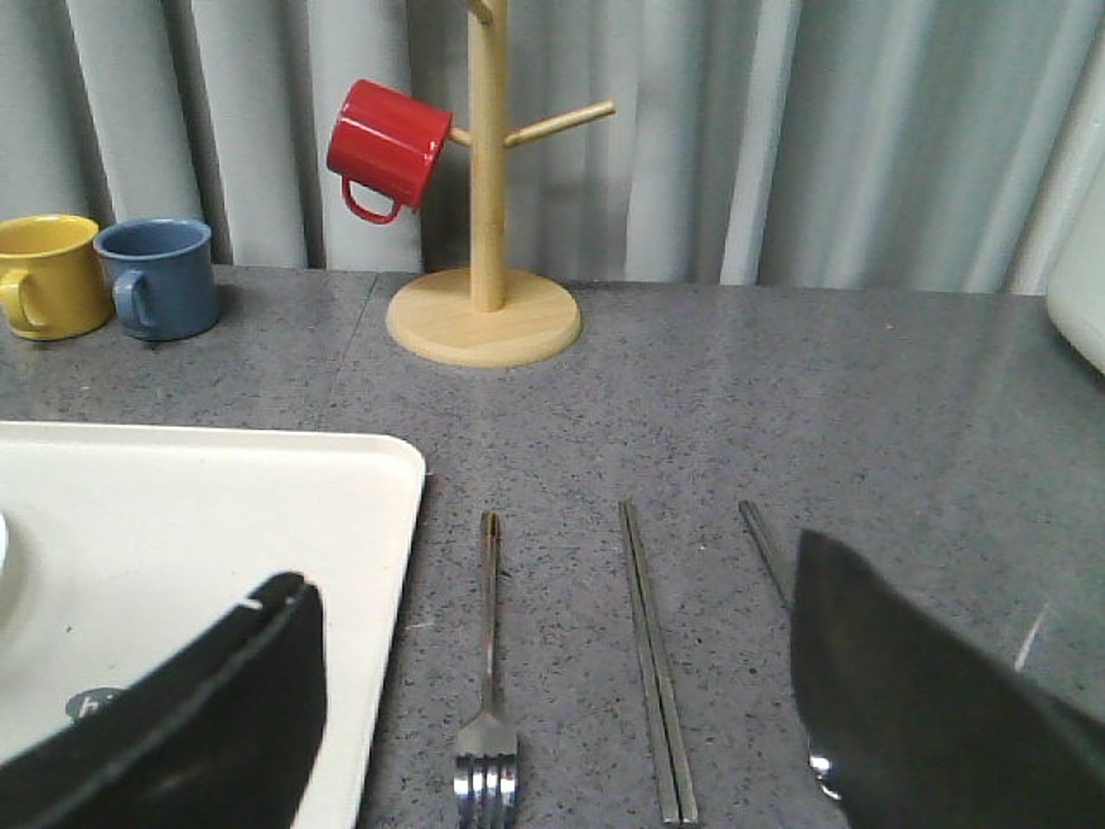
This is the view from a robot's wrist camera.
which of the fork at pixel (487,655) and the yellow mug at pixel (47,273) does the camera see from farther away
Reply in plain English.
Of the fork at pixel (487,655) and the yellow mug at pixel (47,273), the camera is farther from the yellow mug.
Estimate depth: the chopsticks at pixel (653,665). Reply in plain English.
The distance from the camera to the chopsticks at pixel (653,665) is 38 cm.
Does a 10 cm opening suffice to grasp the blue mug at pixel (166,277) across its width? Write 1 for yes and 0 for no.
1
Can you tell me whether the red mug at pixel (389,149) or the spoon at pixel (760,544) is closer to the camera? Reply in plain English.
In this photo, of the red mug at pixel (389,149) and the spoon at pixel (760,544), the one closer to the camera is the spoon.
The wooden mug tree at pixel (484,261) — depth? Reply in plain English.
The z-distance from the camera to the wooden mug tree at pixel (484,261) is 63 cm.
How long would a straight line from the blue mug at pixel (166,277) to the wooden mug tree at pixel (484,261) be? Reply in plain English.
Between the blue mug at pixel (166,277) and the wooden mug tree at pixel (484,261), the distance is 22 cm.
